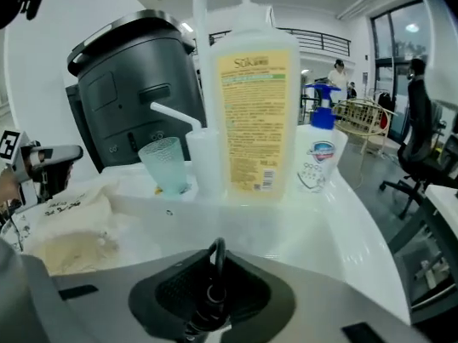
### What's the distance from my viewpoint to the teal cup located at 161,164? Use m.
0.212 meters.

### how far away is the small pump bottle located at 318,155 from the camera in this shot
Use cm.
14.2 centimeters.

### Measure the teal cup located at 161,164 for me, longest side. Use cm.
12.2 centimeters.

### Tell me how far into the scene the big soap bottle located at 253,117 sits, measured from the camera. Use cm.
12.8 centimeters.

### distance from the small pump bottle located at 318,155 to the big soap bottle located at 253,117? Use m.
0.101 meters.

